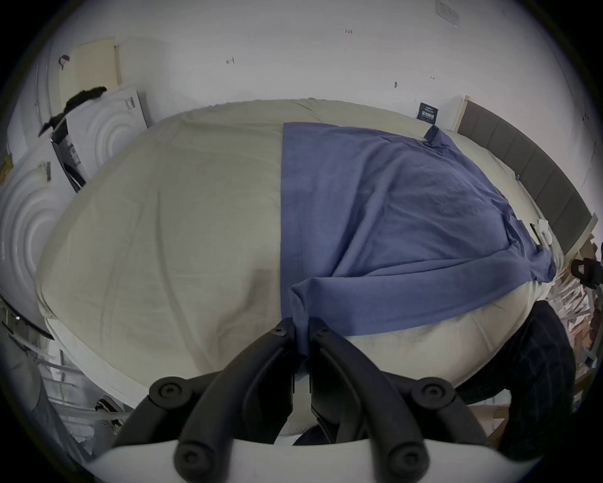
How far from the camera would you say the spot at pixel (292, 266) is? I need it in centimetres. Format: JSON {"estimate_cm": 16.1}
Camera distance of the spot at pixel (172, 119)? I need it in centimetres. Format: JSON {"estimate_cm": 58.6}
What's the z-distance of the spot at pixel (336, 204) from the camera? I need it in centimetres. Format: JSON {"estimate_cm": 20.9}
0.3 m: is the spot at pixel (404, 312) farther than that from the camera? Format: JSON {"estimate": false}
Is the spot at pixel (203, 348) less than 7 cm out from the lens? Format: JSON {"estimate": false}
